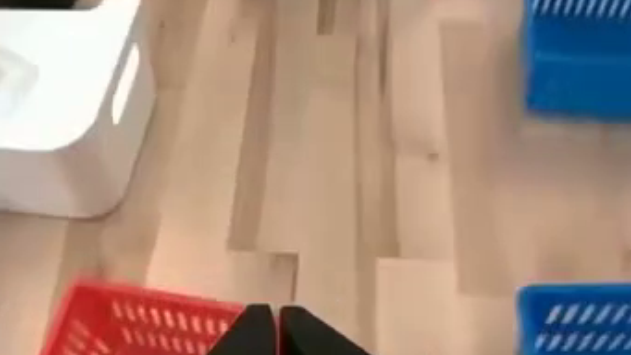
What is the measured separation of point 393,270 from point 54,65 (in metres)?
0.29

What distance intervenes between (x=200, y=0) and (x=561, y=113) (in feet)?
0.91

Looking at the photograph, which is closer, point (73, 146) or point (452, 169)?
point (73, 146)

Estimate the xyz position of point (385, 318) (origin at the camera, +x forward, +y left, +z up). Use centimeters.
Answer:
(32.8, -3.7, -7.7)

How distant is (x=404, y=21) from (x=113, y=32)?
0.706 feet

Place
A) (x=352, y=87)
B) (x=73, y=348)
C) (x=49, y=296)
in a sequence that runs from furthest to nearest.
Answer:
(x=352, y=87) > (x=49, y=296) > (x=73, y=348)

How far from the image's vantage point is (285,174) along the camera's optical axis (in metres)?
0.38

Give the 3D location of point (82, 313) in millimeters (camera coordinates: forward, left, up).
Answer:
(278, 115, -67)

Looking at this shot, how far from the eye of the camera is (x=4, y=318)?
1.067 feet

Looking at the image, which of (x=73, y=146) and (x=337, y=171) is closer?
(x=73, y=146)

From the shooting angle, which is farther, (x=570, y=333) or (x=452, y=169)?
(x=452, y=169)

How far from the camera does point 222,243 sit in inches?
14.01

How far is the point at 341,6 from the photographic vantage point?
1.558 feet

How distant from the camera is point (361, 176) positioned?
384 mm

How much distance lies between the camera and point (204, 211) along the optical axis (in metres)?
0.37

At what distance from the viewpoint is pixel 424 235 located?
359 millimetres

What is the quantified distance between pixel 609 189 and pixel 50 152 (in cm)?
31.8

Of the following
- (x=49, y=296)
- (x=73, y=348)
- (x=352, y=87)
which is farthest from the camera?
(x=352, y=87)

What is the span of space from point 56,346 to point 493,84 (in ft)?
1.05

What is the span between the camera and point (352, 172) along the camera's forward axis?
15.15 inches

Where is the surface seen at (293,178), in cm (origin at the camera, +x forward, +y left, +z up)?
(38.3, 1.5, -0.1)

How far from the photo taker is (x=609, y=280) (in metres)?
0.34

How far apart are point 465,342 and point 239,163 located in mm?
173
